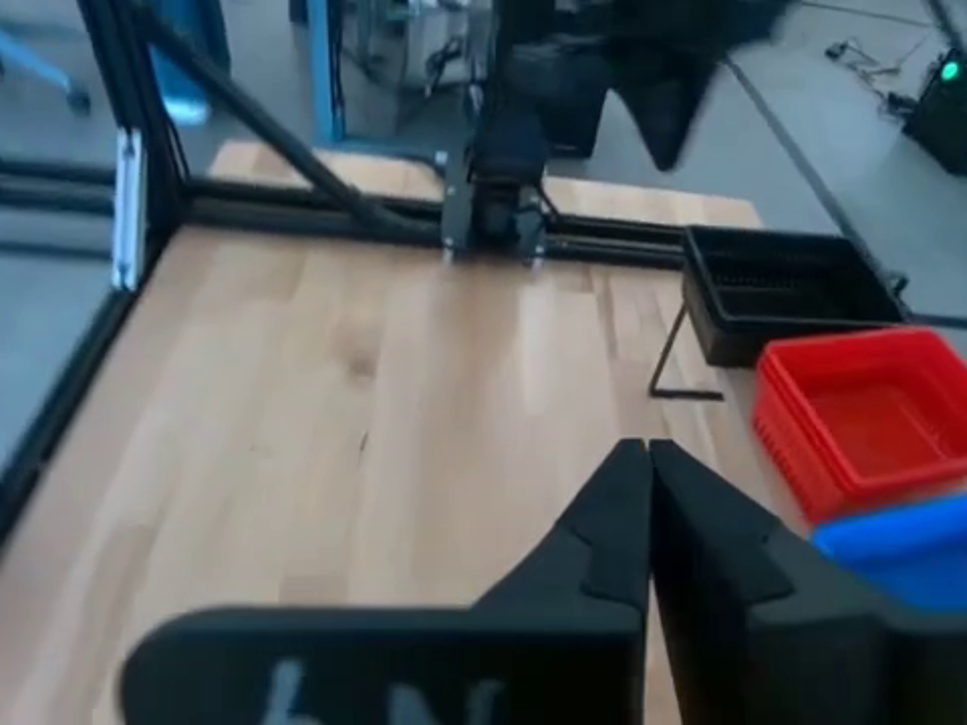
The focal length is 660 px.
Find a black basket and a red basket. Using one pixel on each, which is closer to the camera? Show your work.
Black basket: at (780, 284), depth ≈ 58.4 cm
Red basket: at (887, 423), depth ≈ 47.7 cm
Comparison: 47.7 < 58.4
Closer to the camera: red basket
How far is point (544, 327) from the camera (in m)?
0.723
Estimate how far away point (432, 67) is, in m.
2.574
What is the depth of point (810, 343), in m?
0.445
